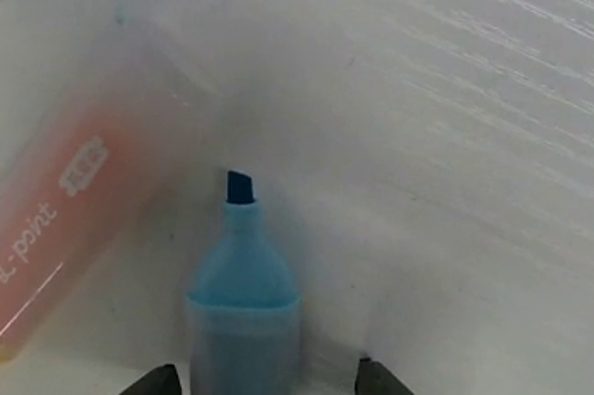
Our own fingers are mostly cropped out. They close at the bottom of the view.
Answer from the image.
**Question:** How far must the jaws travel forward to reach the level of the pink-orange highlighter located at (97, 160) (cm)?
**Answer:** 2.2

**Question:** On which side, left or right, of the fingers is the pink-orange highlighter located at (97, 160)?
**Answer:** left

